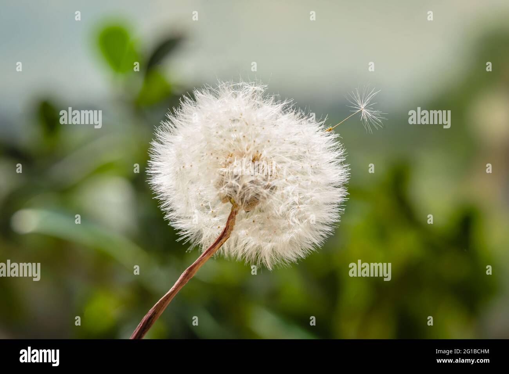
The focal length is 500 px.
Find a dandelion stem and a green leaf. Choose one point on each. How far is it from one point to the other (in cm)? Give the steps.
Dandelion stem: pixel (185, 277), depth ≈ 11.2 cm
Green leaf: pixel (117, 48), depth ≈ 25.5 cm
Difference across the image ≈ 10.5 cm
Depth difference = 25.5 − 11.2 = 14.3 cm
Distance = √(difference across the image² + depth difference²) = √(10.5² + 14.3²) = 17.7 cm
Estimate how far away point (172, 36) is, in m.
0.258
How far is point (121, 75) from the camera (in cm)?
26.0
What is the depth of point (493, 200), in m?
0.270
